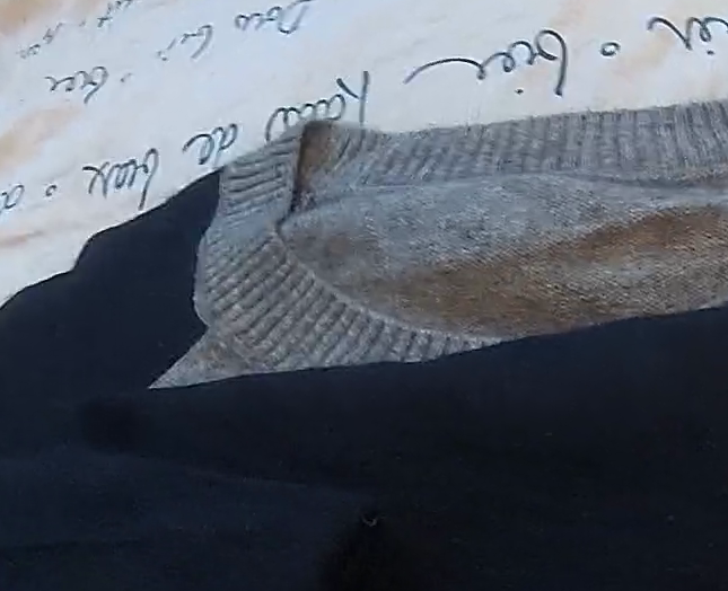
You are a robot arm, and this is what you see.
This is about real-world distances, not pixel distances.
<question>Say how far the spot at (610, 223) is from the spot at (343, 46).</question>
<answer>13.2 cm</answer>
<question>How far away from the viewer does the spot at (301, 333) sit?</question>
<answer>19.9 cm</answer>
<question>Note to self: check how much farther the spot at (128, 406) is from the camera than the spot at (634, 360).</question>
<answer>2.9 cm</answer>
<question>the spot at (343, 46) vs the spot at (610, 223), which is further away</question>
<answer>the spot at (343, 46)</answer>
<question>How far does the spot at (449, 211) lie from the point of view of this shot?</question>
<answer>19.3 cm</answer>
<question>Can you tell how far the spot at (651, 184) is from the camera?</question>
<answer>18.3 cm</answer>
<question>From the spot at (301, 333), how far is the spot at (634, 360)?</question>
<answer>8.4 cm</answer>
